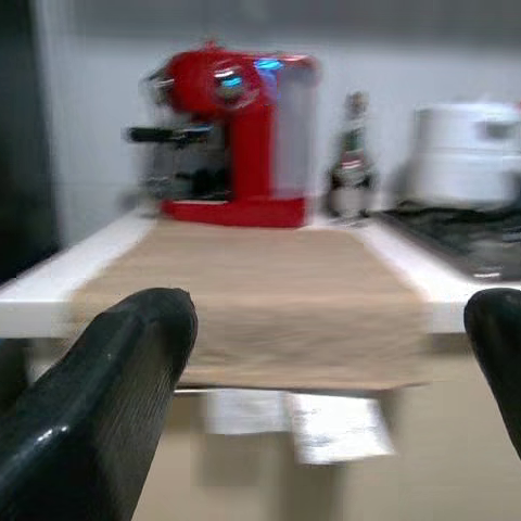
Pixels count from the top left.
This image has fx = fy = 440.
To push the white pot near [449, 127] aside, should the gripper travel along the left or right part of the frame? right
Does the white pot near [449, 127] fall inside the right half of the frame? yes
